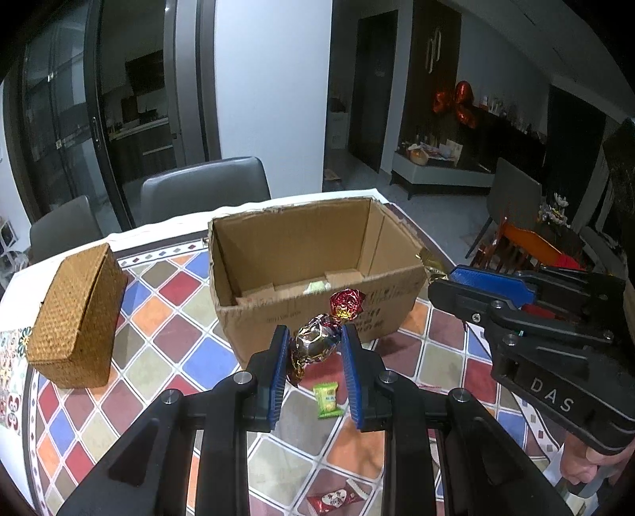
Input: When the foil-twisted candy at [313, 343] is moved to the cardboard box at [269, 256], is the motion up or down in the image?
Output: Up.
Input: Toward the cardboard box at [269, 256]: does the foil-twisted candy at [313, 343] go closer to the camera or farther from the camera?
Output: Farther.
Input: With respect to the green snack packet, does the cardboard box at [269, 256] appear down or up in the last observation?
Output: Up.
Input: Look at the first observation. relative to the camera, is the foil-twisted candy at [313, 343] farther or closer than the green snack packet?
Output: Closer.
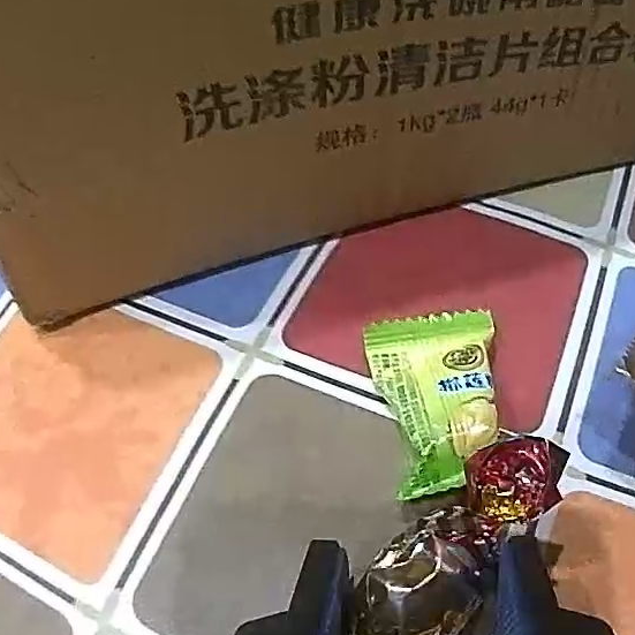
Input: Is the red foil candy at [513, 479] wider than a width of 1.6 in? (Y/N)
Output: N.
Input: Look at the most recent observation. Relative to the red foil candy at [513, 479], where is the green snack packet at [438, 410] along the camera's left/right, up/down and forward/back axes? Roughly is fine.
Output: Left: 0 in, up: 0 in and forward: 1 in.
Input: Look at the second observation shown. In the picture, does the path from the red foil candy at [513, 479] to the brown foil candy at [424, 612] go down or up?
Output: Down.
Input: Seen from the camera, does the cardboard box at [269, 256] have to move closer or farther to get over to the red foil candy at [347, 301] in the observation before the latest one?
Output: Closer.
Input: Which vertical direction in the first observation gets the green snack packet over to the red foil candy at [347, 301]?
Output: Up.
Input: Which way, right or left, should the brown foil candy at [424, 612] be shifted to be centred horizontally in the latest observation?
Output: Left.
